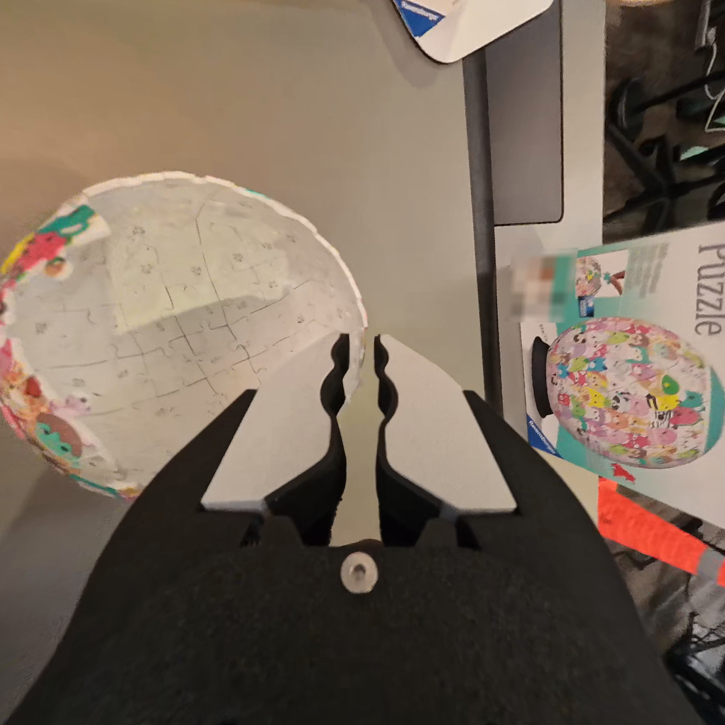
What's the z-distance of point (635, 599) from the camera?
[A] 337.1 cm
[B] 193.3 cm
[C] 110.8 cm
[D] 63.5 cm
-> B
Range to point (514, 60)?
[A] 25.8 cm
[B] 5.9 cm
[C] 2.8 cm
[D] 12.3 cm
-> A
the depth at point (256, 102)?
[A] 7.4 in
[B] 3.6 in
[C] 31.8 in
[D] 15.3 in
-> A
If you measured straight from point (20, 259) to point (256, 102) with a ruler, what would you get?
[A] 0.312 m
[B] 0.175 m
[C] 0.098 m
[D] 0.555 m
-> B
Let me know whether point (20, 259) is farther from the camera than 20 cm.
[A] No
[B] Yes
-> A
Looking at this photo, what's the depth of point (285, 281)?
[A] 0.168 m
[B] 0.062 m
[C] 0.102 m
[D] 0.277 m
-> A
